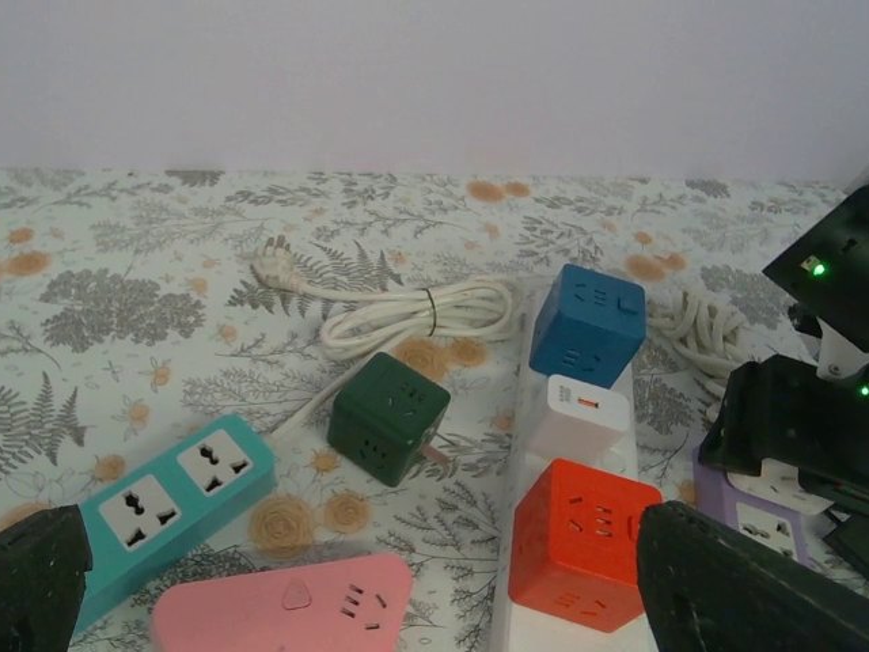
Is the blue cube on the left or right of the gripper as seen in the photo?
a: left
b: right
b
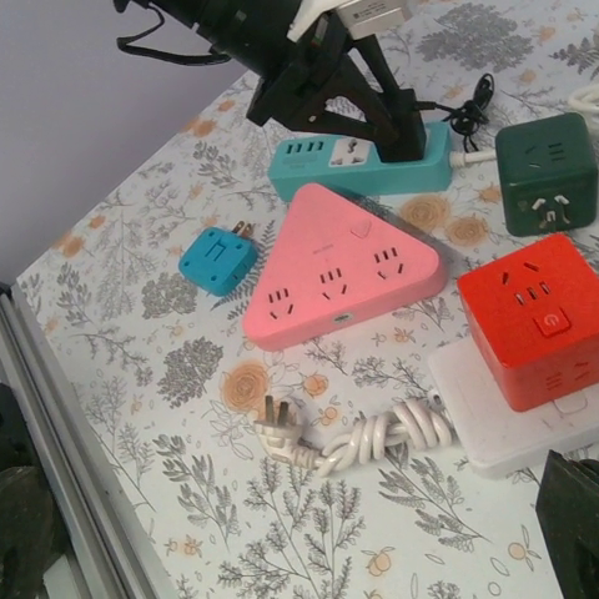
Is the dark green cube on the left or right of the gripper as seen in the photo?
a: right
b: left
a
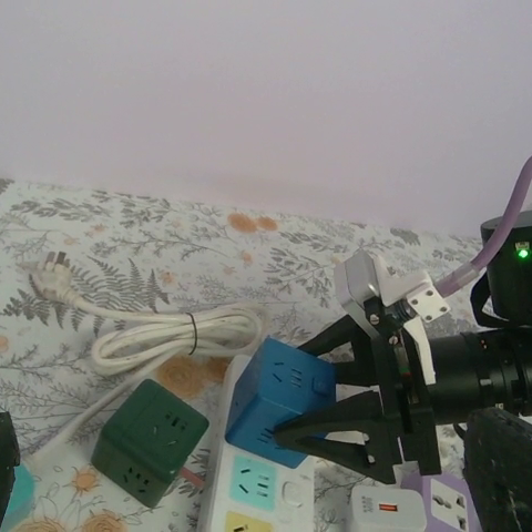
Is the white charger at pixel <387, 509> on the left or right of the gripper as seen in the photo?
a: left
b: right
b
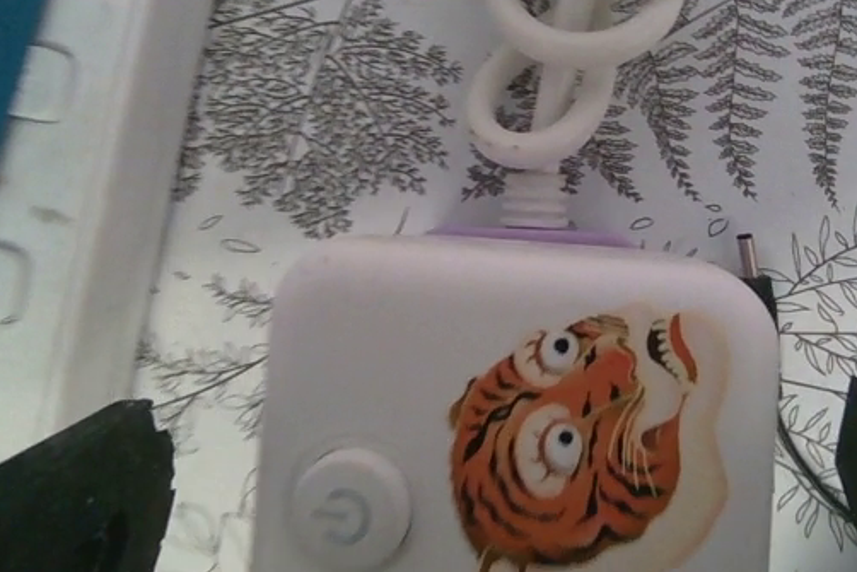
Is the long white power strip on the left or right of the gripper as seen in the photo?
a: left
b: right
a
